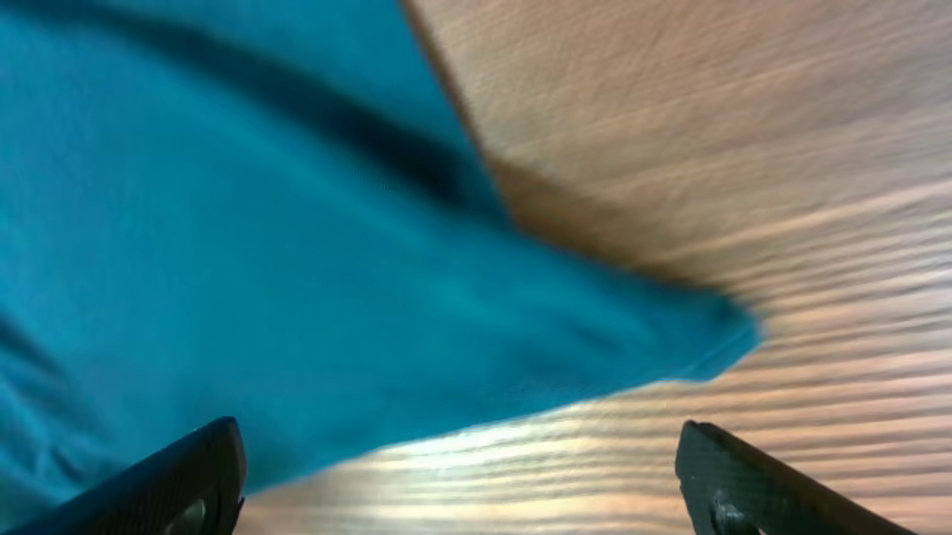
Q1. What is the remaining forward travel for the fingers to reach the blue fabric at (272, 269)?
A1. approx. 13.3 cm

Q2. How far to the side of the end effector does the blue fabric lie?
A2. 9.4 cm to the left

